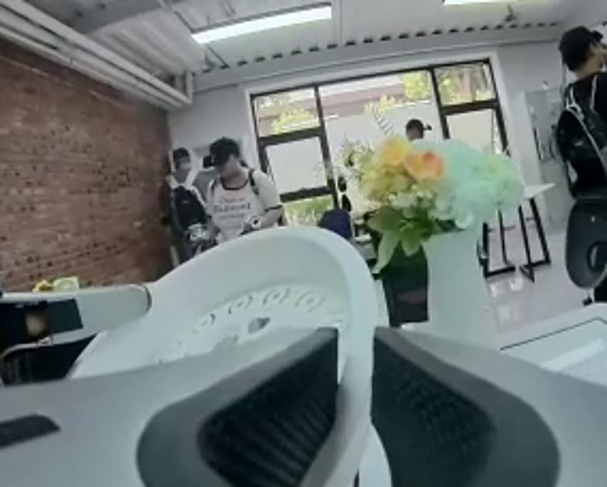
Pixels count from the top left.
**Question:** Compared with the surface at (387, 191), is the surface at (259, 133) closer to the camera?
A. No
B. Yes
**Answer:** A.

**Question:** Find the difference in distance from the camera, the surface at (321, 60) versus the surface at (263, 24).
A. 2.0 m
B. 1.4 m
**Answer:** B.

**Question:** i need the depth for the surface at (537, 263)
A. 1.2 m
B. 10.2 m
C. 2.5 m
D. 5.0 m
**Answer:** C.

